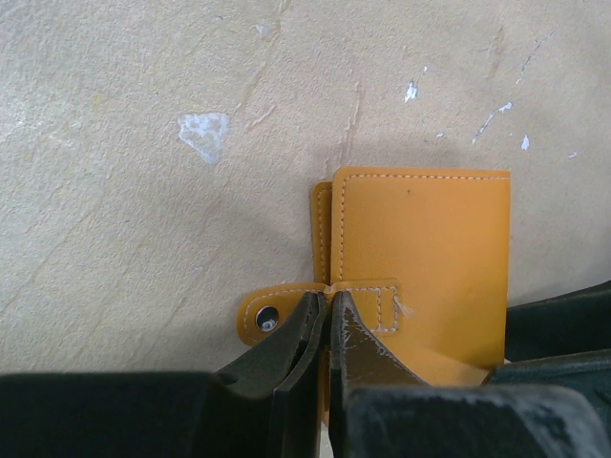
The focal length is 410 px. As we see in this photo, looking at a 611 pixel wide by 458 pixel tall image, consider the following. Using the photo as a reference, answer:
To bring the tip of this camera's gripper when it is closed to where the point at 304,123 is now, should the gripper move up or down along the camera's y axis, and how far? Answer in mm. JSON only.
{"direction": "up", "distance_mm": 66}

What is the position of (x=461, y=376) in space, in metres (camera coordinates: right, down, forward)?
(0.062, 0.058, 0.155)

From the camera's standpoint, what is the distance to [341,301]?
128mm

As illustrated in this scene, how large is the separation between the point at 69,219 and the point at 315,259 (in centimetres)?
8.2

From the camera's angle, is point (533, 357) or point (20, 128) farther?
point (533, 357)

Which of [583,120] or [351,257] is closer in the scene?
[351,257]

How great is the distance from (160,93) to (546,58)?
0.179 m

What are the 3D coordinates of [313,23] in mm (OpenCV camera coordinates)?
(3, -75, 151)

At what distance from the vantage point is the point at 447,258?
14.9 cm

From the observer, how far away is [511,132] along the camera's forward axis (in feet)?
0.618

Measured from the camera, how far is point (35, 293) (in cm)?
13.2

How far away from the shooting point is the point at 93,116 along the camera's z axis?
0.132 metres

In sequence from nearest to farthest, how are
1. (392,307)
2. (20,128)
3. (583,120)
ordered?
(20,128) < (392,307) < (583,120)

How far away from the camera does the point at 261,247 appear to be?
0.154 meters

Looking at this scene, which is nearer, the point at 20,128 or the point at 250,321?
the point at 20,128

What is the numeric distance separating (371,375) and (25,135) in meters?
0.119

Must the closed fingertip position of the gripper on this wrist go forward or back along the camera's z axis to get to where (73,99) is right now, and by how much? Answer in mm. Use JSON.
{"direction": "back", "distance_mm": 18}

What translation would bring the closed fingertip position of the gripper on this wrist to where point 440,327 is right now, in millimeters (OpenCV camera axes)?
(43, 11, 4)

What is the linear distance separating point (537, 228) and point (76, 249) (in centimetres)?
20.3

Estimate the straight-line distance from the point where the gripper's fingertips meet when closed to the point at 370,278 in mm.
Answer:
17

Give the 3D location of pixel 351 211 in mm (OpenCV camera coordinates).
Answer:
(17, -6, 146)

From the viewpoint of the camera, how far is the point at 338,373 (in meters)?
0.076

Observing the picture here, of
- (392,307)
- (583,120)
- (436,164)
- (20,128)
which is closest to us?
(20,128)

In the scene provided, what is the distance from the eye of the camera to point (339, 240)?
14.7 centimetres

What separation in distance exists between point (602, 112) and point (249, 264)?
0.209 meters

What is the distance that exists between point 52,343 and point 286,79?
11.5 cm

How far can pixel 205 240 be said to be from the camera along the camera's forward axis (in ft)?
0.482
